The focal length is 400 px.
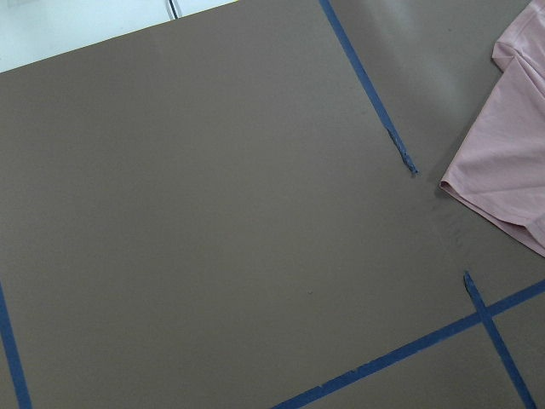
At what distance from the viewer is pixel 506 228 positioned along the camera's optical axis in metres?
0.394

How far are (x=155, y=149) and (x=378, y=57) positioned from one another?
259 mm

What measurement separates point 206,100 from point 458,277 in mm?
305

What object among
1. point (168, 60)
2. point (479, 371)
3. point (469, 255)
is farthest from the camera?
point (168, 60)

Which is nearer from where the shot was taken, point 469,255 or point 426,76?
point 469,255

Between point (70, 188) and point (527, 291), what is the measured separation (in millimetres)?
449

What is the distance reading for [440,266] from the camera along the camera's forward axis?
0.381 m

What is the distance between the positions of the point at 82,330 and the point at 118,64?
266 mm

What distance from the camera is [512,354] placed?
363 mm

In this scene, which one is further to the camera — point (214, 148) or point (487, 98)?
point (487, 98)

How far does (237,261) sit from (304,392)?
129 millimetres

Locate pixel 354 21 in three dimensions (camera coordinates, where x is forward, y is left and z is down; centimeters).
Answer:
(44.4, -9.2, -20.7)

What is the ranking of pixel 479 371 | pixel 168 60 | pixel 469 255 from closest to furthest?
1. pixel 479 371
2. pixel 469 255
3. pixel 168 60

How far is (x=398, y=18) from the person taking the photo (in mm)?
449

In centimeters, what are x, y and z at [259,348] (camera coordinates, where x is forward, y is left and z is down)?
(35.2, 1.2, 12.6)

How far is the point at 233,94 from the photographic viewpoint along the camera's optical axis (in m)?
0.413

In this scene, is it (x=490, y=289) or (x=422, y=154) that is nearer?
(x=490, y=289)

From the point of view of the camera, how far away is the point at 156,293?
1.179 feet

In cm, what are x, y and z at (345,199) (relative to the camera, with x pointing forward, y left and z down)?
(39.2, -7.2, -0.7)

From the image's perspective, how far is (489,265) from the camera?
38.4 centimetres

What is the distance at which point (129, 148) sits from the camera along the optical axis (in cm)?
39.2

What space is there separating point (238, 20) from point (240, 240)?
9.64 inches

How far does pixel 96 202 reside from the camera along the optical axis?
0.377m
